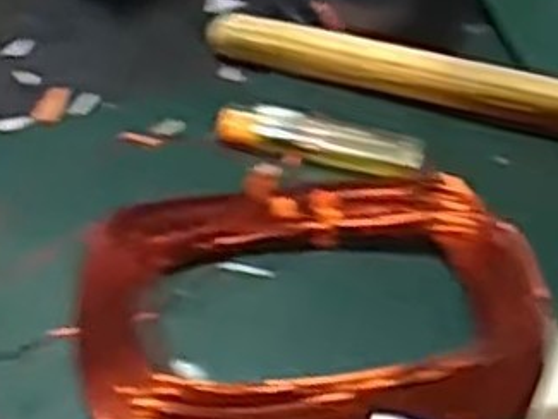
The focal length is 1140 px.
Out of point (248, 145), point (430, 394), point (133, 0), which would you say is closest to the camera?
point (430, 394)

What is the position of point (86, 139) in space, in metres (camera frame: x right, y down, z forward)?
(-0.087, -0.031, 0.512)

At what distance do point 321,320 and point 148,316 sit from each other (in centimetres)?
7.1

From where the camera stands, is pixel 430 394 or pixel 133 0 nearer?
pixel 430 394

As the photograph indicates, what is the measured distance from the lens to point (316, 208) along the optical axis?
473mm

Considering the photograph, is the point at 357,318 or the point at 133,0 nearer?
the point at 357,318

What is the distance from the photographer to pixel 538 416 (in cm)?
39.5

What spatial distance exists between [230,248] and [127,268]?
4.6cm

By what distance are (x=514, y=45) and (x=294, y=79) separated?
0.384 ft

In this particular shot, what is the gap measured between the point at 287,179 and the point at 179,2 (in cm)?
13.8

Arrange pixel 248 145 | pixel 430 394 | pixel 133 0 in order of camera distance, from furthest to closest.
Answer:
pixel 133 0
pixel 248 145
pixel 430 394

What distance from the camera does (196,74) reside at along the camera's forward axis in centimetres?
54.2

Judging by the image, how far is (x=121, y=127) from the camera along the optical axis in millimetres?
519

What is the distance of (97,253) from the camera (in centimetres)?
44.7

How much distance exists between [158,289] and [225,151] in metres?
0.090

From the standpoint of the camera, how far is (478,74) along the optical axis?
52.4 centimetres

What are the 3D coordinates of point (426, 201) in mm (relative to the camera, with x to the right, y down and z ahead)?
(61, -3, 478)

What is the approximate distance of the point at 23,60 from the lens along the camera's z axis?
1.775 feet

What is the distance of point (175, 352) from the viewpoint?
43.6cm

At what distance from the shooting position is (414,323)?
1.512ft

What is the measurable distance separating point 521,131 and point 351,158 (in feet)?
0.281

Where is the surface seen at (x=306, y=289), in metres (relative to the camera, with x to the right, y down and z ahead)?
(0.011, 0.032, 0.469)
